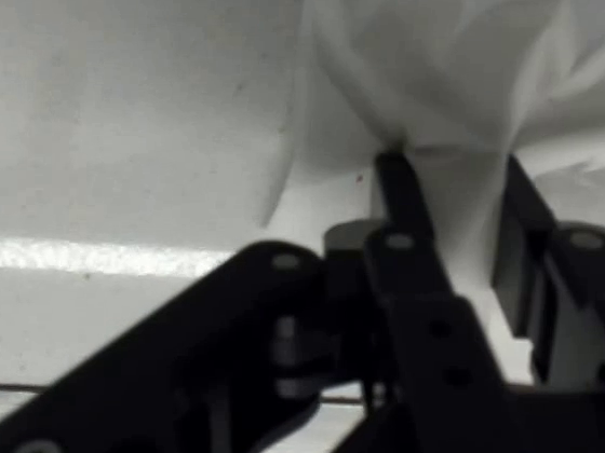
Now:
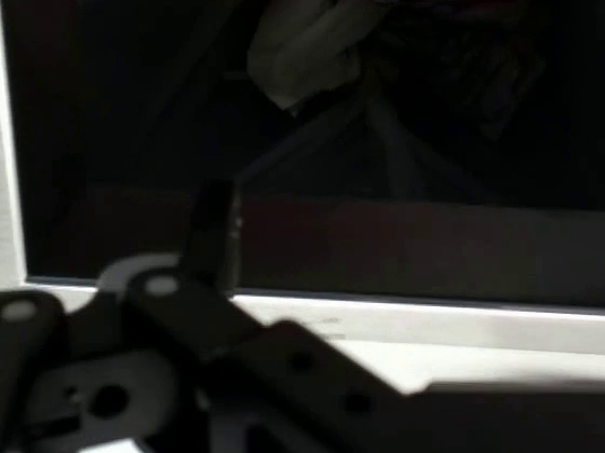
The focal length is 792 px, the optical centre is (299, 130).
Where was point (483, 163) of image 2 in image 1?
hidden
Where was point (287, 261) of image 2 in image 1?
out of view
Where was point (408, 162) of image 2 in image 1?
hidden
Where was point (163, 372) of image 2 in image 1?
on the gripper
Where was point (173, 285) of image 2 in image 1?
on the gripper
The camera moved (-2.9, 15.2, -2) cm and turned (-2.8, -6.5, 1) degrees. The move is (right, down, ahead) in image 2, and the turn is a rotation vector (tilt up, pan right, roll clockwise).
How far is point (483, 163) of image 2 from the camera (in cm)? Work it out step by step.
Same point in image 1: hidden, so can't triangulate
Estimated depth ≈ 58.1 cm
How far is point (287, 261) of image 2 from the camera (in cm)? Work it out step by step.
Same point in image 1: out of view, so can't triangulate
Estimated depth ≈ 28.8 cm
